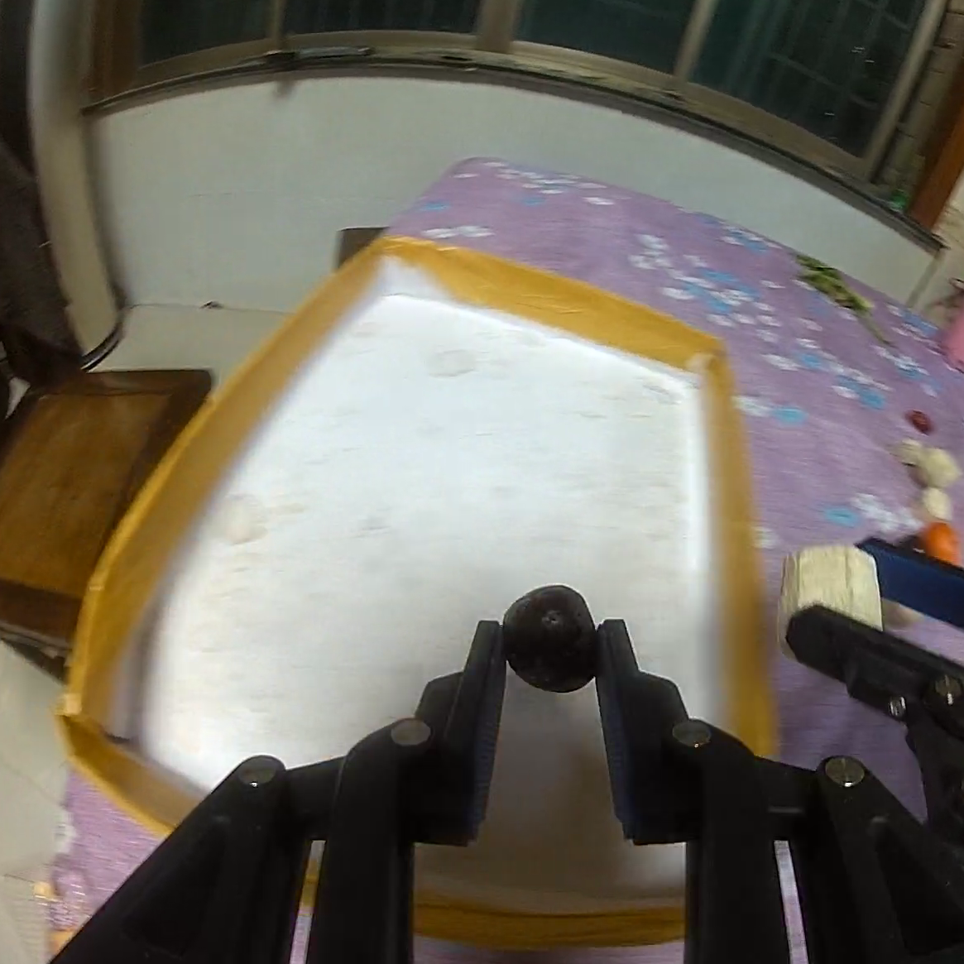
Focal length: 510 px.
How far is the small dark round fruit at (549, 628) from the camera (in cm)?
12.5
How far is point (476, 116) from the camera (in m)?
0.967
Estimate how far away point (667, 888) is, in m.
0.140
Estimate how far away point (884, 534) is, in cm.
27.9
